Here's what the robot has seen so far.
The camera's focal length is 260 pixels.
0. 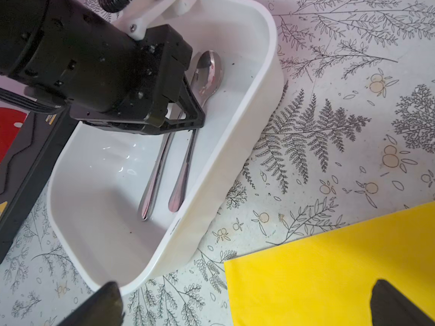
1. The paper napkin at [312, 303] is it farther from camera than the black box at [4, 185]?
no
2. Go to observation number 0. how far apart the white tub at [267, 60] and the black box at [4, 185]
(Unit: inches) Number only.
16.0
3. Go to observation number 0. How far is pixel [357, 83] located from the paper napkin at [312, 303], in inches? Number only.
6.7
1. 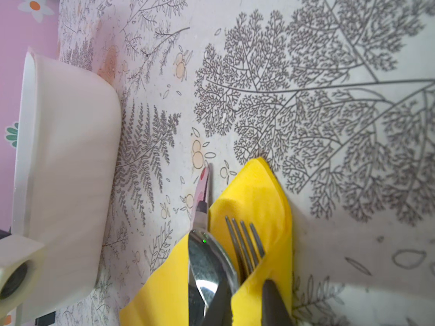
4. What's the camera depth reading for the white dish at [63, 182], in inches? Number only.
8.9
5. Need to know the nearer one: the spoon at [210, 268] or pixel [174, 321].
spoon at [210, 268]
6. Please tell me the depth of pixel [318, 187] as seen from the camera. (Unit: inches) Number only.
3.5
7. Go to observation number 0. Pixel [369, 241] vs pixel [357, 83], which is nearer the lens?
pixel [369, 241]
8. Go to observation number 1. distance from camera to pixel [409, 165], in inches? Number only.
2.6
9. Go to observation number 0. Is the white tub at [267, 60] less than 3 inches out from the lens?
no
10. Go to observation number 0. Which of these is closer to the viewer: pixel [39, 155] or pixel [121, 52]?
pixel [121, 52]
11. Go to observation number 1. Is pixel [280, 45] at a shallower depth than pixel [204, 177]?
yes
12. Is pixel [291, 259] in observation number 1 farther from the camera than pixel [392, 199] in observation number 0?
no
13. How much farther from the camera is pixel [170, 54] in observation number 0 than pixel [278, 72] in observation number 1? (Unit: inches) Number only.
2.7
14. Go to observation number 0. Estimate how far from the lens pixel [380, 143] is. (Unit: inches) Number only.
7.3
